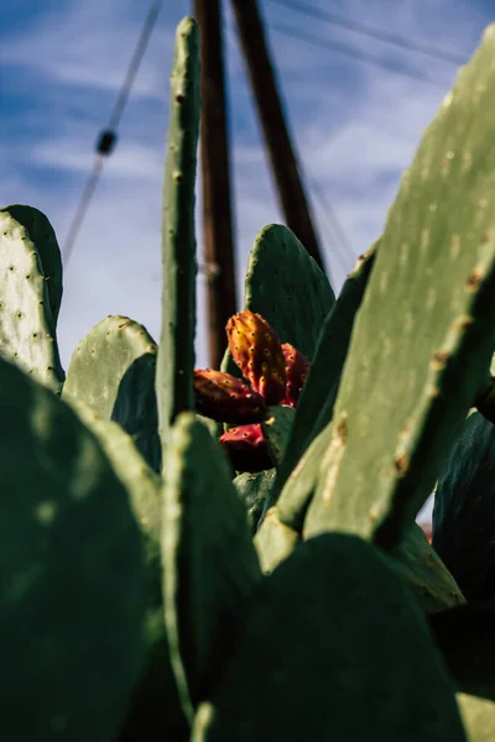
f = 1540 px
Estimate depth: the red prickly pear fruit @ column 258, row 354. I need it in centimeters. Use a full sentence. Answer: Along the camera's viewing axis, the red prickly pear fruit @ column 258, row 354 is 125.2cm out.
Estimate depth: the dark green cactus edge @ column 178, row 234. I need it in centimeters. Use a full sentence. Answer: Along the camera's viewing axis, the dark green cactus edge @ column 178, row 234 is 103.1cm out.
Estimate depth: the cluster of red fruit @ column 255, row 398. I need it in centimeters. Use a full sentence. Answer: Along the camera's viewing axis, the cluster of red fruit @ column 255, row 398 is 121.7cm out.
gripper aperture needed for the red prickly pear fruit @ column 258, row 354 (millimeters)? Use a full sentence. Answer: The breadth of the red prickly pear fruit @ column 258, row 354 is about 39mm.
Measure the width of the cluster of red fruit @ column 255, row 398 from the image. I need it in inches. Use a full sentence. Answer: Width-wise, the cluster of red fruit @ column 255, row 398 comes in at 3.4in.
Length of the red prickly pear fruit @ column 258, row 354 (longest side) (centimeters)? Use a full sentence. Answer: The length of the red prickly pear fruit @ column 258, row 354 is about 8.2cm.
